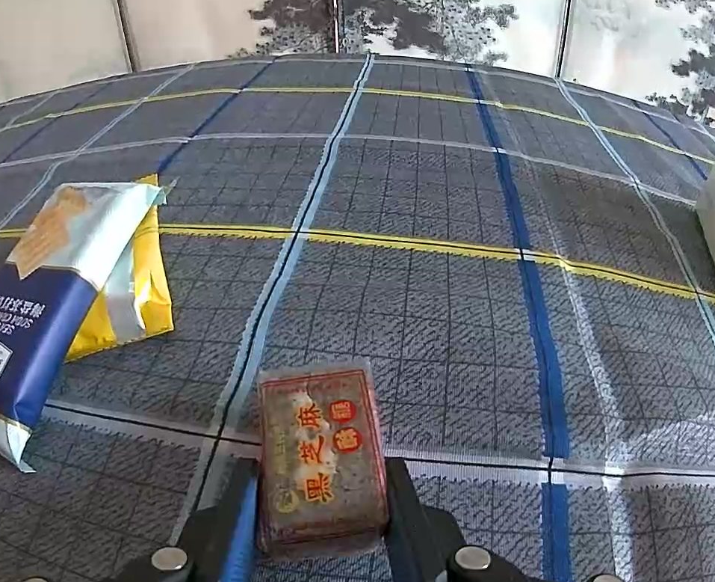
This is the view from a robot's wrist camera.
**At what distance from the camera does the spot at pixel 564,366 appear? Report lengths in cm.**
15.5

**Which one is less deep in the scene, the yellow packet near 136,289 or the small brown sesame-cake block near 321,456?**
small brown sesame-cake block

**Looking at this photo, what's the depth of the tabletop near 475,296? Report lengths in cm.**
18.2

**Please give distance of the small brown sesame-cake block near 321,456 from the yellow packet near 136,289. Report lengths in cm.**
10.5

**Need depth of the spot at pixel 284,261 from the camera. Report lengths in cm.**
19.6

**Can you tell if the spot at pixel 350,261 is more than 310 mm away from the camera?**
no

